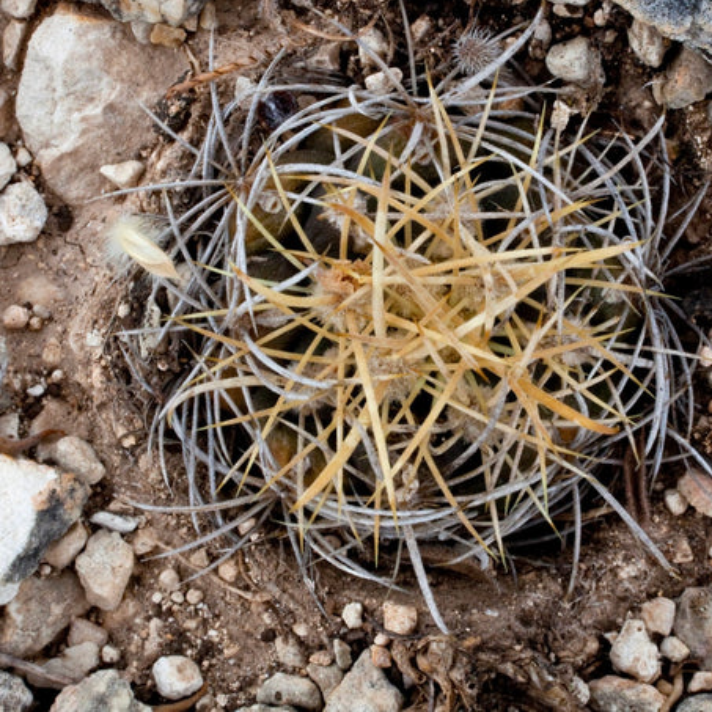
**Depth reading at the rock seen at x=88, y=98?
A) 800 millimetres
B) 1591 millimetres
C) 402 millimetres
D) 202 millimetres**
D)

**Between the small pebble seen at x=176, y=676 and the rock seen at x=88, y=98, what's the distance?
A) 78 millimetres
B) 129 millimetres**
A)

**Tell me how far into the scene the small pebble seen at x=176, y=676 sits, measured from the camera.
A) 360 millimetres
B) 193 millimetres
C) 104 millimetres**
B)

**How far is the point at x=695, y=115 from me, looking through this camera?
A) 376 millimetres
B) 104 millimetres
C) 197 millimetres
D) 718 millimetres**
C)

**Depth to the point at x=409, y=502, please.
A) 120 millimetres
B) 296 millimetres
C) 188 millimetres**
C)

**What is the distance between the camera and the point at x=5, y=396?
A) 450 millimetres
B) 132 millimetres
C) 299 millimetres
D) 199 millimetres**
D)

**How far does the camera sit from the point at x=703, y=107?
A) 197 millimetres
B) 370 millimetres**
A)

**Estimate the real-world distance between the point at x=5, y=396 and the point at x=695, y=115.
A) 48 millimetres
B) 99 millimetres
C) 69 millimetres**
B)

